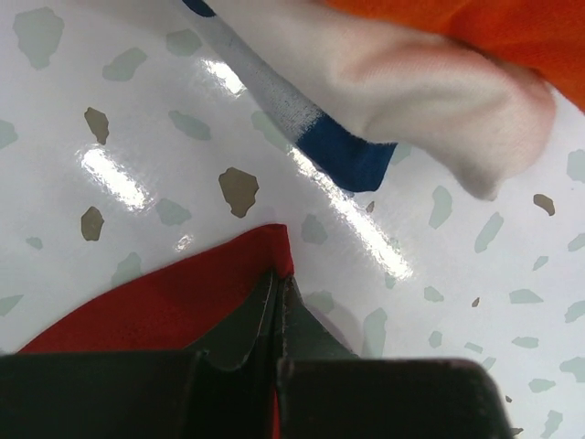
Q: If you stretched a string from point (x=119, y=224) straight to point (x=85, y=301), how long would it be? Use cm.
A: 3.7
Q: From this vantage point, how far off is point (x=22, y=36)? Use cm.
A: 11.9
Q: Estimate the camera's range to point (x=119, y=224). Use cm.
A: 13.9
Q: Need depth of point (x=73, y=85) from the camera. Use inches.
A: 4.9
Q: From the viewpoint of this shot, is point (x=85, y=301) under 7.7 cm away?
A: No
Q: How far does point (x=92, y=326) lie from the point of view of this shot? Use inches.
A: 5.9
